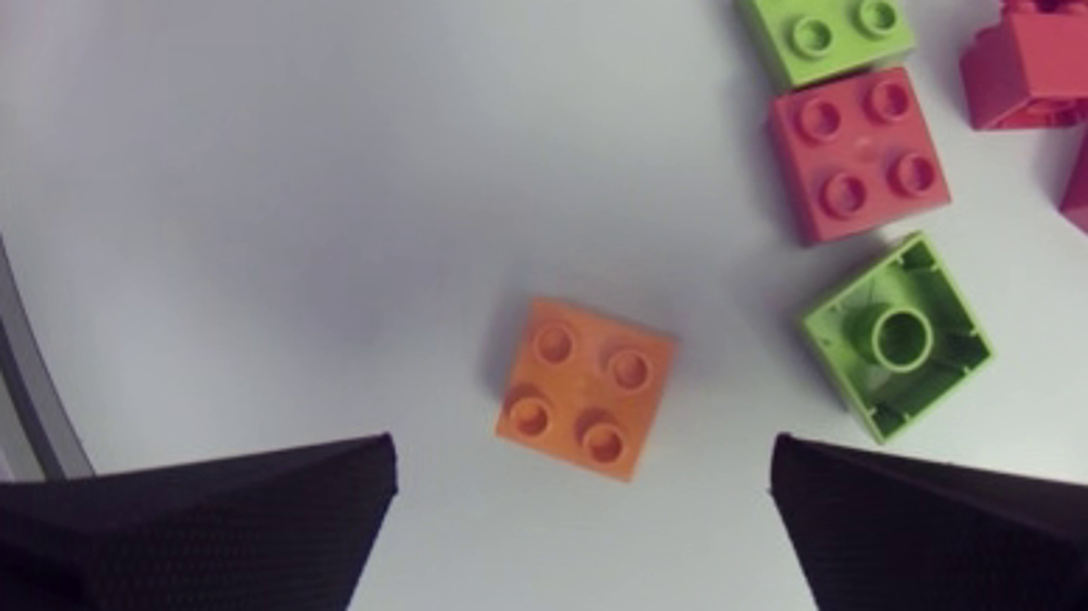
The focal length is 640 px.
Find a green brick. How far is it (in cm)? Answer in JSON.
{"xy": [898, 334], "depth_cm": 12.2}
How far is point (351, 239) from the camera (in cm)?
16.1
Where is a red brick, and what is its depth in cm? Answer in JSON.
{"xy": [859, 149], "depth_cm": 12.1}
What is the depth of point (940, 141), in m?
0.135
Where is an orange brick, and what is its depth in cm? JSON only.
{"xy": [581, 388], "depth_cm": 12.9}
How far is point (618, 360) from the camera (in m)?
0.127
